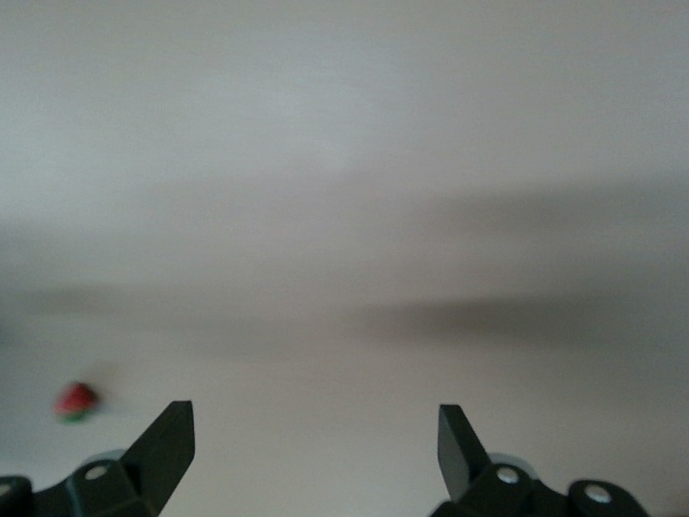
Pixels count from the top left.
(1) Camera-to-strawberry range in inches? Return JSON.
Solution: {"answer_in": 16.0}
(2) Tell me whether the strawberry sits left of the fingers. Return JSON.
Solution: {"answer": true}
